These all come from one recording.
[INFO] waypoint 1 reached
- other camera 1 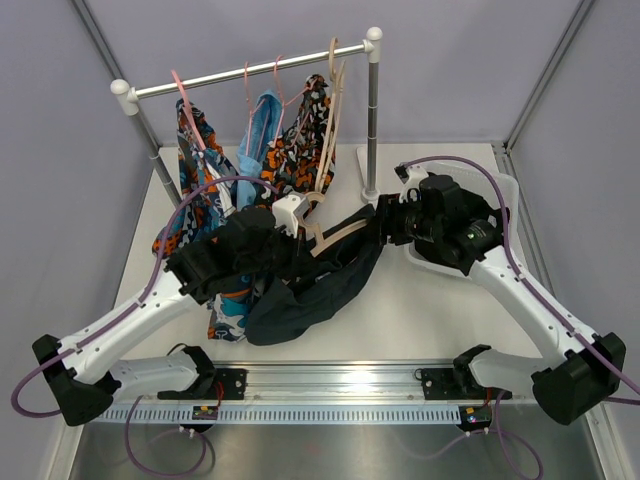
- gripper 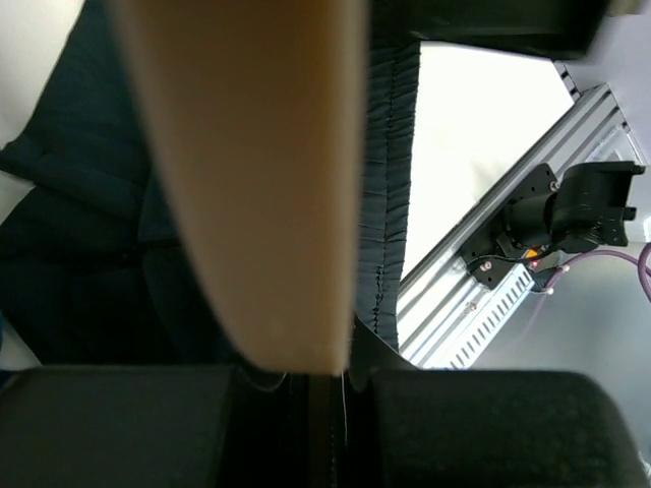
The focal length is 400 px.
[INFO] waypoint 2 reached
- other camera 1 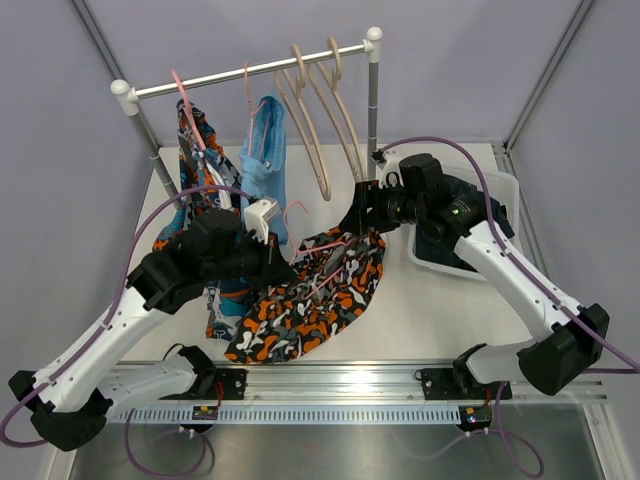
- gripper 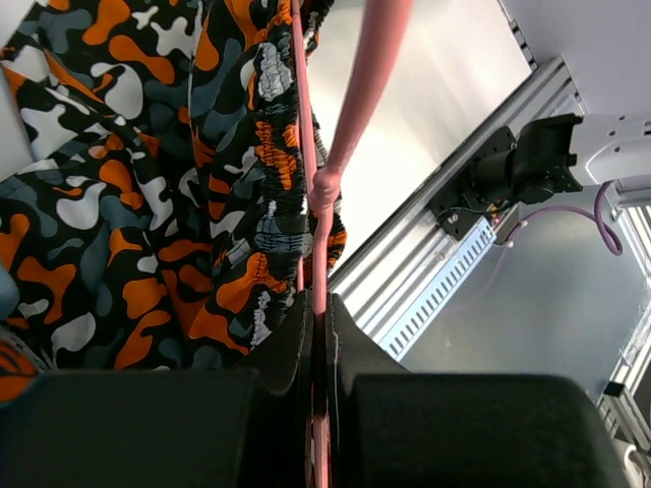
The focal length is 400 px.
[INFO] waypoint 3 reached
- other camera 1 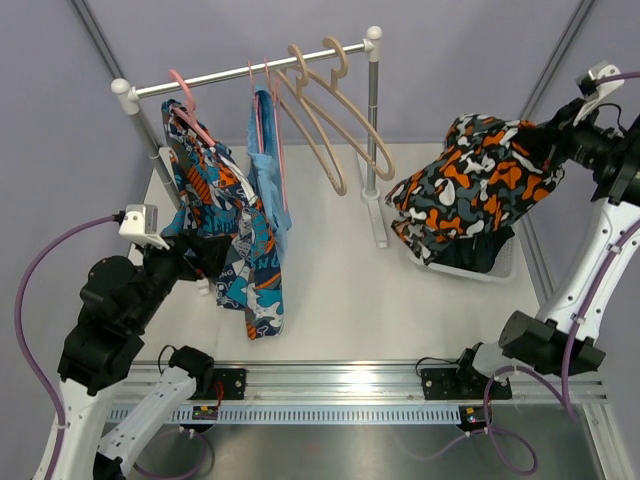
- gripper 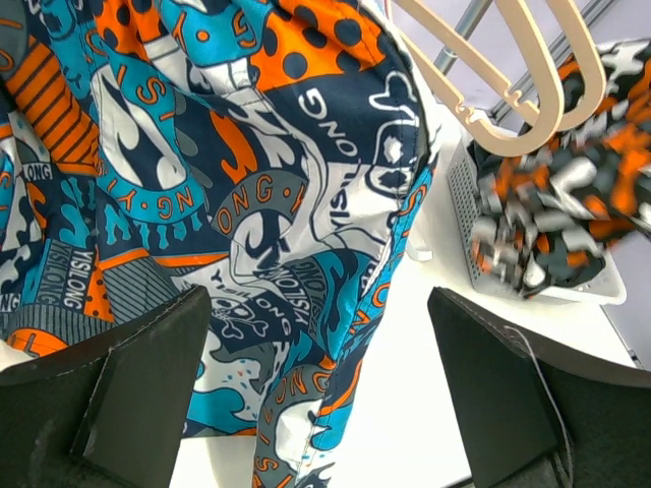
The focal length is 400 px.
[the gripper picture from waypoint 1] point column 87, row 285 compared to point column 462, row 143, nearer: point column 87, row 285
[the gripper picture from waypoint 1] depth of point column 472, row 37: 16 cm
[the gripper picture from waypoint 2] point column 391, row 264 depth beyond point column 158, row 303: 23 cm
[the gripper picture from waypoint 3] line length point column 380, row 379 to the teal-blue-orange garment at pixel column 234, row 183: 34 cm
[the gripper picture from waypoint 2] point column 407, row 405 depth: 3 cm
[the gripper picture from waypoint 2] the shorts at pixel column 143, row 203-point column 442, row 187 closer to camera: the shorts at pixel column 143, row 203
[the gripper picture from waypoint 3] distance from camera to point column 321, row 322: 27 cm
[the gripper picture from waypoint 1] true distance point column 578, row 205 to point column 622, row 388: 38 cm
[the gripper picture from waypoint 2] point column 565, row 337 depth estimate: 65 cm
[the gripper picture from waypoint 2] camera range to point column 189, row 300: 28 cm
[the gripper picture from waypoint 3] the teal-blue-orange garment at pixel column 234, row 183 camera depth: 30 cm
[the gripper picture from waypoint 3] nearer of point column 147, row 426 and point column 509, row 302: point column 147, row 426
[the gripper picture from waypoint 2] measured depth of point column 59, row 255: 28 cm
